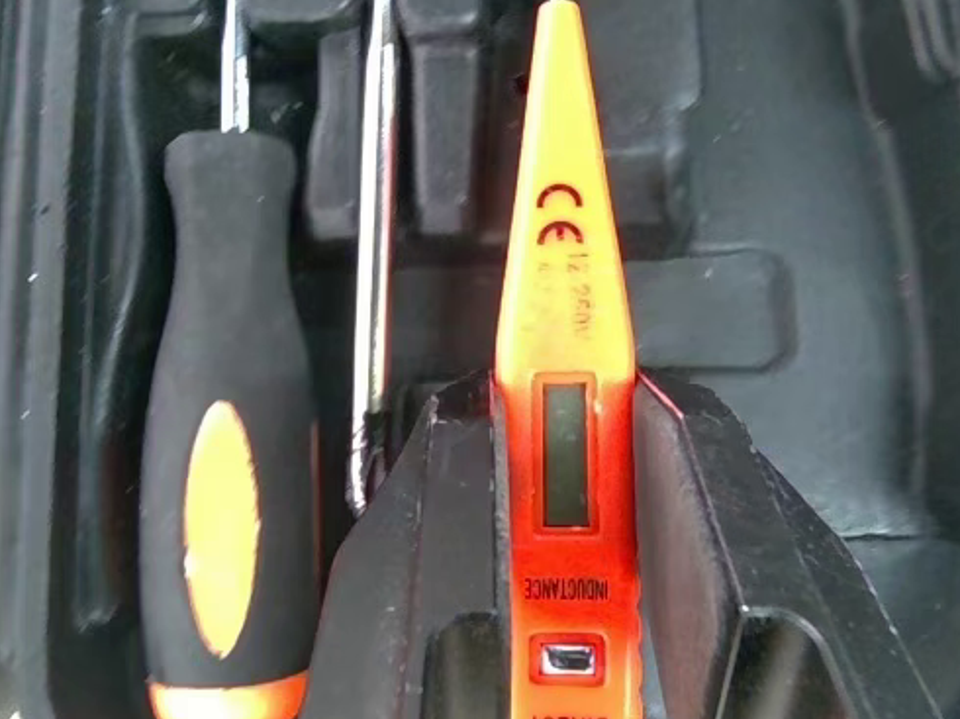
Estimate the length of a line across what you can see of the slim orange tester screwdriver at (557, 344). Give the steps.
Physical size ~ 1.6 cm
Edges: (497, 346), (634, 343)
Size in the image = sqrt((634 - 497)**2 + (346 - 343)**2) = 137 px
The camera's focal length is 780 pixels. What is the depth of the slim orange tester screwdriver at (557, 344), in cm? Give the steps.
Distance from the camera = focal length * physical size / size in the image = 780 * 1.6 / 137 = 9.1 cm
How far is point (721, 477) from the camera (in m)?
0.073
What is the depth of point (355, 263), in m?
0.112
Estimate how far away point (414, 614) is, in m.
0.060
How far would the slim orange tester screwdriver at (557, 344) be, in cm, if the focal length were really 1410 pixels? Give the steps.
Distance from the camera = focal length * physical size / size in the image = 1410 * 1.6 / 137 = 16.5 cm
